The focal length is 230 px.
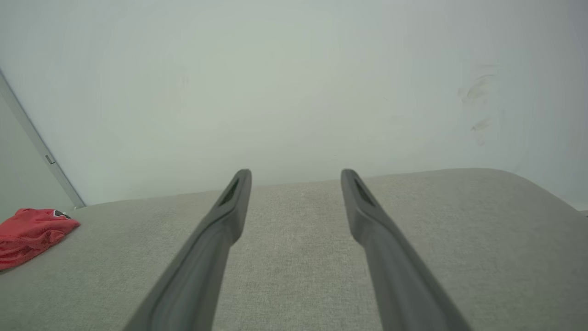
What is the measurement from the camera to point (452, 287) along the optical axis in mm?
225

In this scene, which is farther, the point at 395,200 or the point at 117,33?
the point at 117,33

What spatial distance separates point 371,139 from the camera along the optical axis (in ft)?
2.009

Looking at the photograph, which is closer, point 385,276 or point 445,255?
point 385,276

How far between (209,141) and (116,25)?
38.6 centimetres

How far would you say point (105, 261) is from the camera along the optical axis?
347 mm

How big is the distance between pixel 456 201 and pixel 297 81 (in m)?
0.432

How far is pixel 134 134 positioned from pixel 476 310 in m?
0.878

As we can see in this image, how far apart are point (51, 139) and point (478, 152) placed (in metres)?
1.377

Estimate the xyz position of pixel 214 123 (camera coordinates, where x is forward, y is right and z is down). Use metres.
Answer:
(0.651, -0.229, -0.118)

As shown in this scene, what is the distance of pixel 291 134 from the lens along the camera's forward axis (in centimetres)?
63.4

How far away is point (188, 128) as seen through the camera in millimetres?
669

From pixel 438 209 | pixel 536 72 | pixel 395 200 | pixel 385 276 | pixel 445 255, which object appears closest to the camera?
pixel 385 276

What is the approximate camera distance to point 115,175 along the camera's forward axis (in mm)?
788

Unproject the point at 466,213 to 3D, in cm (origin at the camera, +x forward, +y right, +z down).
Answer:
(31.8, 25.2, 7.1)

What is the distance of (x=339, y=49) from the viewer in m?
0.534

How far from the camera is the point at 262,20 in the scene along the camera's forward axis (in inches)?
20.81
